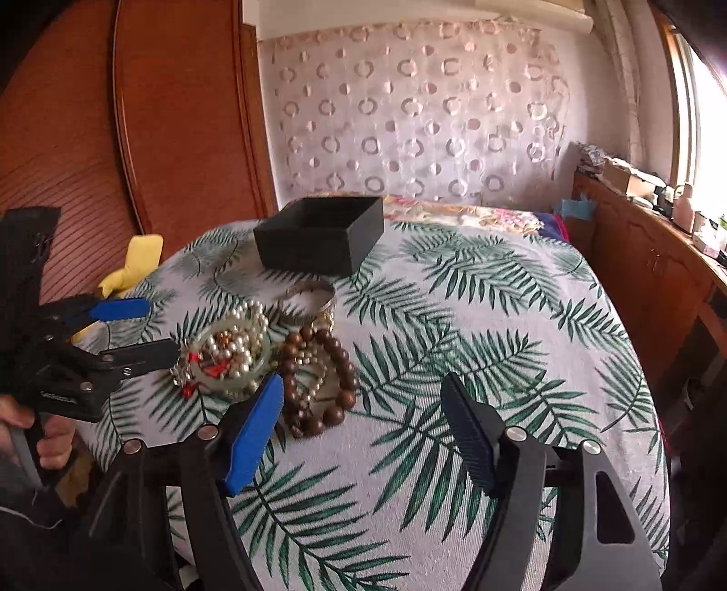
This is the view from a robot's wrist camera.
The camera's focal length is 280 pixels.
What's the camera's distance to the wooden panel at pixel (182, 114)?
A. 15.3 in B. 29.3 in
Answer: B. 29.3 in
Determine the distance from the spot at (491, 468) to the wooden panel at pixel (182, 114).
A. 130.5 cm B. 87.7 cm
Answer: A. 130.5 cm
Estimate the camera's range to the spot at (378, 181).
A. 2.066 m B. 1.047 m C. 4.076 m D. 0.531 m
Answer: A. 2.066 m
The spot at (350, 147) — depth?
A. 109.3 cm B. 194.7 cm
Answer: B. 194.7 cm
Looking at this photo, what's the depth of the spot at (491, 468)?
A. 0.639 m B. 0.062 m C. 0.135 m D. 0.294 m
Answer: B. 0.062 m
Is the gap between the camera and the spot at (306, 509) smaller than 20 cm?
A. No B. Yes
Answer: B. Yes
